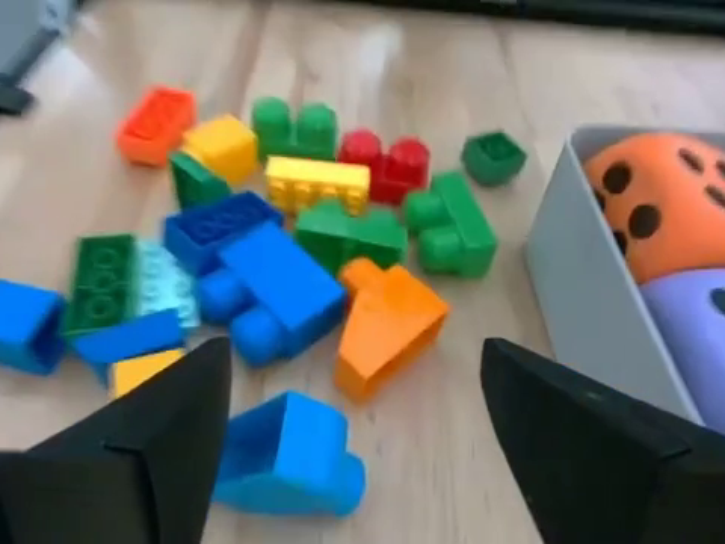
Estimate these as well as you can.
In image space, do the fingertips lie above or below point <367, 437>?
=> above
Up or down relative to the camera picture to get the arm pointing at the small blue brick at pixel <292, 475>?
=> down
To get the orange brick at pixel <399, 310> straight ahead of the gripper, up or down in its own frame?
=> down
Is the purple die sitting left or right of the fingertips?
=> right
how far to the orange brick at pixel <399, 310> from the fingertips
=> 139 mm
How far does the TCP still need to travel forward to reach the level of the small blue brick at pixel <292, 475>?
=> 34 mm
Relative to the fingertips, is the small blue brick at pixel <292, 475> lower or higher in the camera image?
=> lower
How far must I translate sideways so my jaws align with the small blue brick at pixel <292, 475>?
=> left 18 mm
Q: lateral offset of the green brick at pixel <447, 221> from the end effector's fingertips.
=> right 70 mm
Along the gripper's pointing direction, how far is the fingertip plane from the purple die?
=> 77 mm
